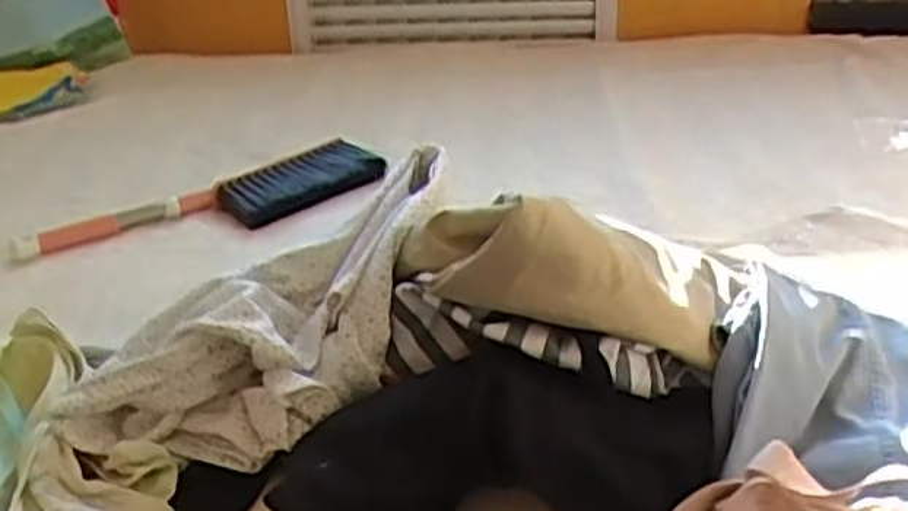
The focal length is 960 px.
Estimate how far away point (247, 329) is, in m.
0.667
